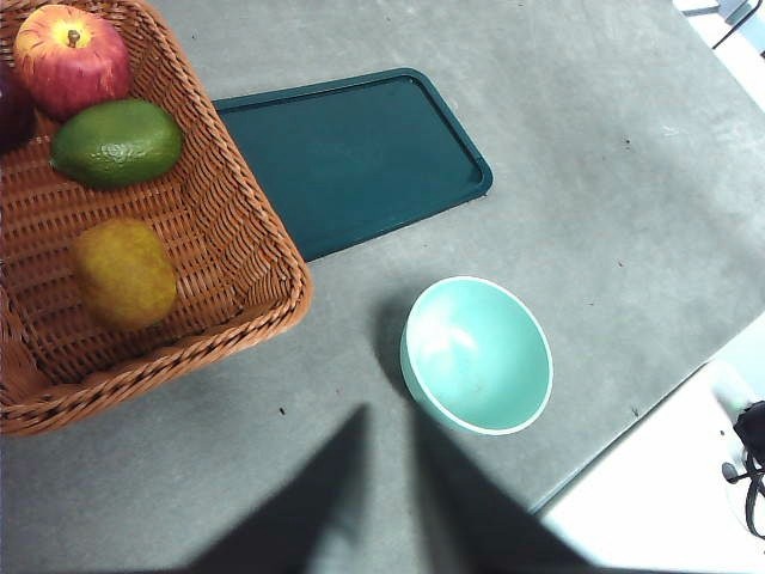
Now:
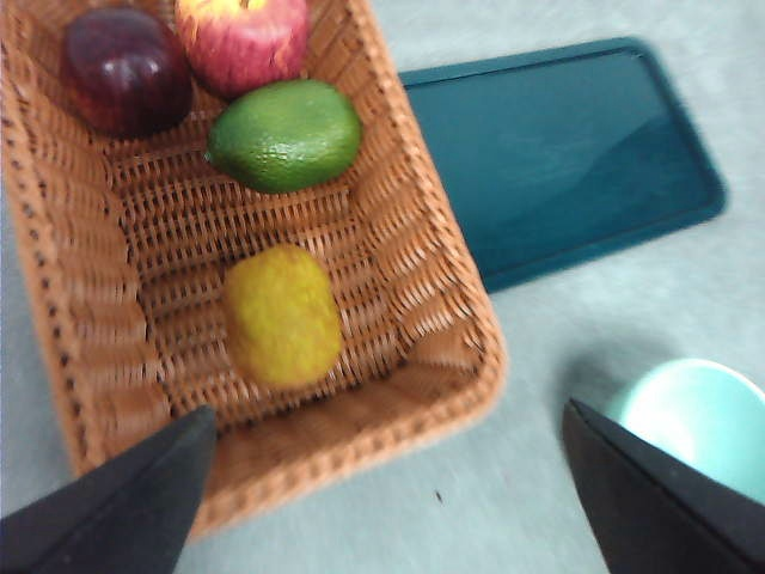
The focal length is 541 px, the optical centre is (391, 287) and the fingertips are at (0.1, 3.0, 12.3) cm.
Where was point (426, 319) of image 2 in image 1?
[252, 272]
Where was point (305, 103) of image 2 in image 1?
[129, 113]
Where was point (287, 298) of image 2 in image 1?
[125, 252]
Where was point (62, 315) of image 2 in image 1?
out of view
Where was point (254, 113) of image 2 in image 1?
[86, 122]
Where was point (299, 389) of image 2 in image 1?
[148, 335]
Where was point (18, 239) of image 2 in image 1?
out of view
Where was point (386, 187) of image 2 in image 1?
[207, 176]
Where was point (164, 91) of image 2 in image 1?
[10, 113]
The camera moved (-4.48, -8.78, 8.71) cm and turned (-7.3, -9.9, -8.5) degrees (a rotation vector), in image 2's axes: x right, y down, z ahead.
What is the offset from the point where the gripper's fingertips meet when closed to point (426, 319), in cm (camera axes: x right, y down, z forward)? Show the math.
Match in image 1: (252, 272)
Lens distortion: small
Without the rotation = (252, 272) rotated by (7.3, 9.9, 8.5) degrees = (356, 191)
Shift in y = 191 - 319 = -128 px
Pixels from centre = 191 - 287 = -96 px
Depth = (focal length * move down - pixels from centre * move ahead) / shift = (541 * (-8.78) - (-96) * 8.71) / (-128) = (-4749.98 - (-836.16)) / (-128) = -3913.82 / (-128) = 30.6 cm
Right of the camera = (x - centre x) * depth / focal length = (426 - 391) * 30.6 / 541 = 2.0 cm
Down from the camera = (y - centre y) * depth / focal length = (319 - 287) * 30.6 / 541 = 1.8 cm
From the fingertips = (right, down, depth) - fingertips = (2.0, 1.8, 30.6) - (0.1, 3.0, 12.3) = (1.9, -1.2, 18.3) cm
Would the fingertips close on that exact spot? no
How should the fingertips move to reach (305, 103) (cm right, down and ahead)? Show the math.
Match in image 1: (129, 113)
Lens distortion: small
Without the rotation = (129, 113) rotated by (7.3, 9.9, 8.5) degrees = (258, 17)
Shift in y = 17 - 103 = -86 px
Pixels from centre = 17 - 287 = -270 px
Depth = (focal length * move down - pixels from centre * move ahead) / shift = (541 * (-8.78) - (-270) * 8.71) / (-86) = (-4749.98 - (-2351.7)) / (-86) = -2398.28 / (-86) = 27.9 cm
Right of the camera = (x - centre x) * depth / focal length = (305 - 391) * 27.9 / 541 = -4.4 cm
Down from the camera = (y - centre y) * depth / focal length = (103 - 287) * 27.9 / 541 = -9.5 cm
From the fingertips = (right, down, depth) - fingertips = (-4.4, -9.5, 27.9) - (0.1, 3.0, 12.3) = (-4.5, -12.5, 15.6) cm
Would the fingertips close on that exact spot? no
